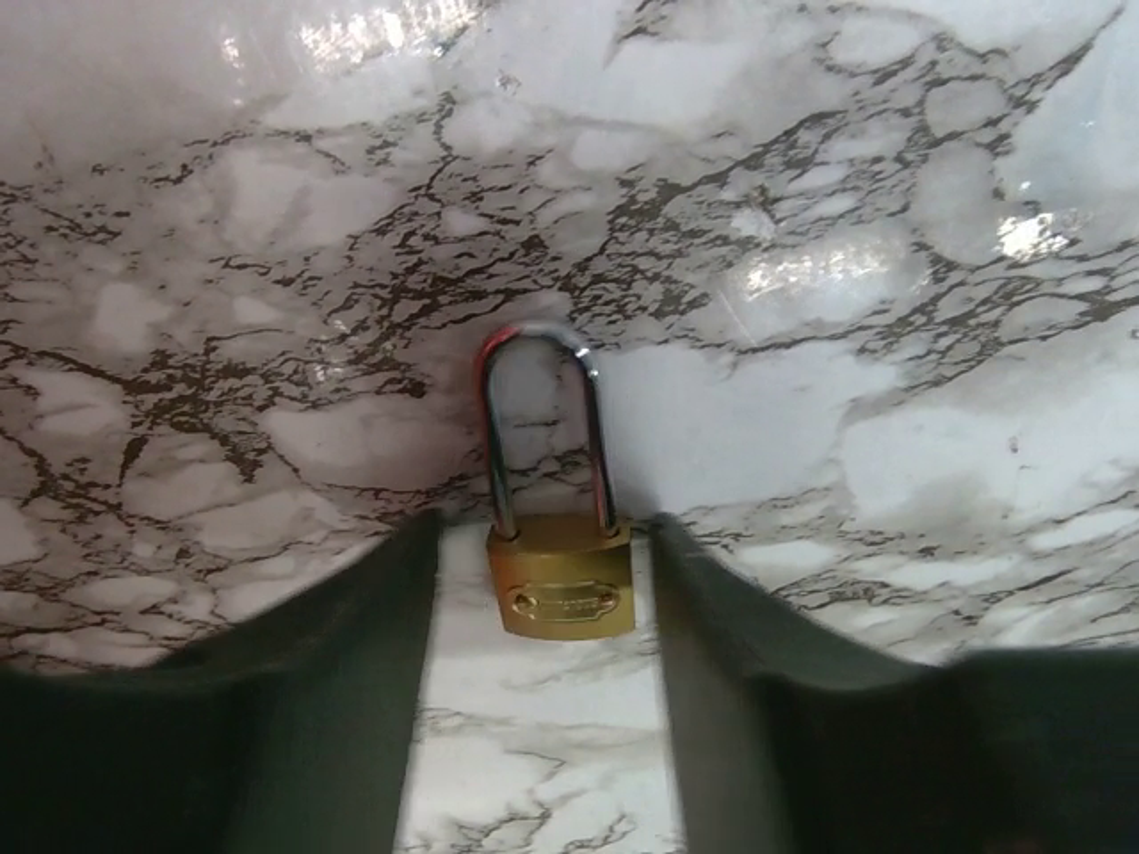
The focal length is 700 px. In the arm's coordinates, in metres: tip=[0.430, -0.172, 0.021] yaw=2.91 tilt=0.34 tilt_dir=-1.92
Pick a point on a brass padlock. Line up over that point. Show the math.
Brass padlock: at (561, 573)
Spot straight below the gripper: (544, 523)
Offset right in the image ≈ 0.004 m
Offset up in the image ≈ -0.006 m
Image right, in the arm's axes = (cos(yaw), sin(yaw)) = (cos(2.91), sin(2.91)) = (-0.973, 0.230)
Image up, in the arm's axes = (-sin(yaw), cos(yaw)) = (-0.230, -0.973)
Move = offset right × image right + offset up × image up = 0.004 × (-0.973, 0.230) + (-0.006) × (-0.230, -0.973) = (-0.003, 0.007) m
Goal = tip + move = (0.430, -0.172) + (-0.003, 0.007) = (0.427, -0.165) m
Length of the move = √((-0.003)² + 0.007²) = 0.008 m
Lined up before the move (within 0.02 m)? 0.008 < 0.02, so yes
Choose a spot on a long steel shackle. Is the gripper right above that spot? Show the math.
Long steel shackle: at (536, 418)
Spot straight below the gripper: (544, 523)
Offset right in the image ≈ -0.001 m
Offset up in the image ≈ 0.025 m
Image right, in the arm's axes = (cos(yaw), sin(yaw)) = (cos(2.91), sin(2.91)) = (-0.973, 0.230)
Image up, in the arm's axes = (-sin(yaw), cos(yaw)) = (-0.230, -0.973)
Move = offset right × image right + offset up × image up = -0.001 × (-0.973, 0.230) + 0.025 × (-0.230, -0.973) = (-0.005, -0.025) m
Goal = tip + move = (0.430, -0.172) + (-0.005, -0.025) = (0.425, -0.197) m
Length of the move = √((-0.005)² + (-0.025)²) = 0.025 m
Lined up (within 0.02 m)? 0.025 ≥ 0.02, so no
